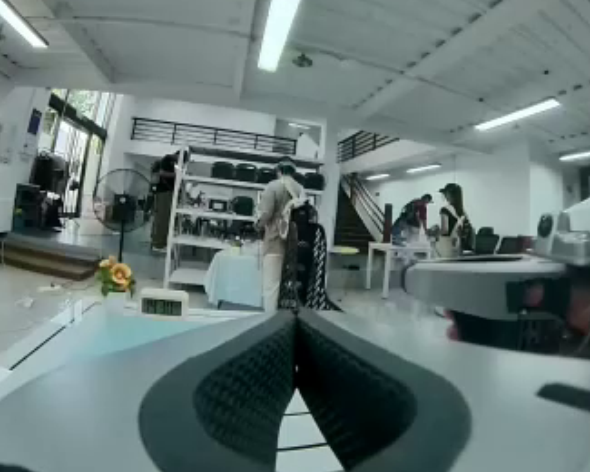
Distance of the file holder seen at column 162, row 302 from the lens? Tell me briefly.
I'd estimate 0.71 meters.
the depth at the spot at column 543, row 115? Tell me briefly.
Depth: 3.09 meters.
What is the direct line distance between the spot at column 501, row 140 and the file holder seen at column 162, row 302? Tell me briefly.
Approximately 5.87 meters.
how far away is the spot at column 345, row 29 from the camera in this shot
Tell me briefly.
The depth is 2.09 meters.
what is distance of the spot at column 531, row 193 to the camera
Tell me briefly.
Its depth is about 3.96 meters.
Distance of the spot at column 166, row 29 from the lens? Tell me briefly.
Its depth is about 2.18 meters.
